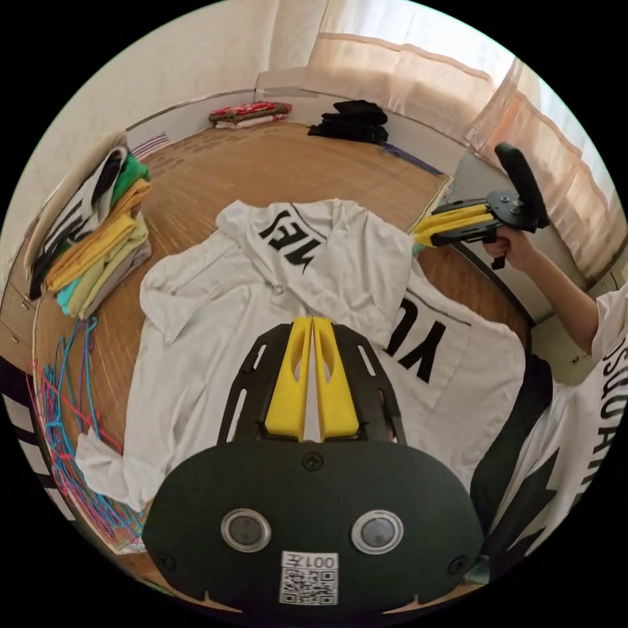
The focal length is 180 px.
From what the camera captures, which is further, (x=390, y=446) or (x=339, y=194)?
(x=339, y=194)

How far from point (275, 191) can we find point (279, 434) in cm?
52.2

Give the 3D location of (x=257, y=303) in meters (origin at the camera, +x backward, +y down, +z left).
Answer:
(-0.258, -0.023, 0.088)

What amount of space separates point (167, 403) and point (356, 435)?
0.827 ft

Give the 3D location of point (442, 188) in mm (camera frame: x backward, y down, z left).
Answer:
(-615, -622, -587)

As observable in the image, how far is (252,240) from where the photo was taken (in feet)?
0.998

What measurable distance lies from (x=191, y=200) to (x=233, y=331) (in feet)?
1.493

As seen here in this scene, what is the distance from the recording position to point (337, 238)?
32.5cm

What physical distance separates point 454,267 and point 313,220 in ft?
4.615

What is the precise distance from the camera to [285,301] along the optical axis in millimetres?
266

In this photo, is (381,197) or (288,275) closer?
(288,275)

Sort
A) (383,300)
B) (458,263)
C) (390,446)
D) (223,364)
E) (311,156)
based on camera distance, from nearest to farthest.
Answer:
(390,446) → (223,364) → (383,300) → (311,156) → (458,263)

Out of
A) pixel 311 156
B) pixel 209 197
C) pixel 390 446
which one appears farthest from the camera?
pixel 311 156

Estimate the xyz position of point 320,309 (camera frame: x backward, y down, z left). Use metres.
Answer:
(-0.257, -0.014, -0.003)

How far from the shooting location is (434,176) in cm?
67.3

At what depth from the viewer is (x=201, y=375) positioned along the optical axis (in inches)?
7.96

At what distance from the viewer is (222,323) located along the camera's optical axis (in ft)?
0.773

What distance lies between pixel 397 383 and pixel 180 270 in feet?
1.289

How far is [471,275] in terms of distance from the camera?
120.3 cm

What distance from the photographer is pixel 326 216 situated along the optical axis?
0.360 metres

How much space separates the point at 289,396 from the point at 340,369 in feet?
0.087

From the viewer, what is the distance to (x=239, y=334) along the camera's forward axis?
0.233m

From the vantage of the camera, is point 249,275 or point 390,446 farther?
point 249,275
